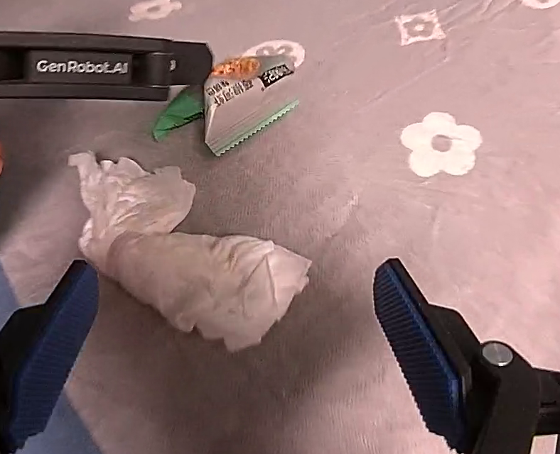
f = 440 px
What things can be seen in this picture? A crumpled white tissue, a small green and silver wrapper, a greyish cloth with white flower patterns, and parts of a black and blue gripper.
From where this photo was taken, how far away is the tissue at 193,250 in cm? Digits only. 18.5
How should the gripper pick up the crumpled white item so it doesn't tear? Gently, with a light squeeze
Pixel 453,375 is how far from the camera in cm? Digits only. 8.1
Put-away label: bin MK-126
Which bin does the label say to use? The label says to use bin MK-126.
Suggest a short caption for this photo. Litter on a flowery cloth
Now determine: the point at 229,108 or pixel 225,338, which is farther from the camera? point at 229,108
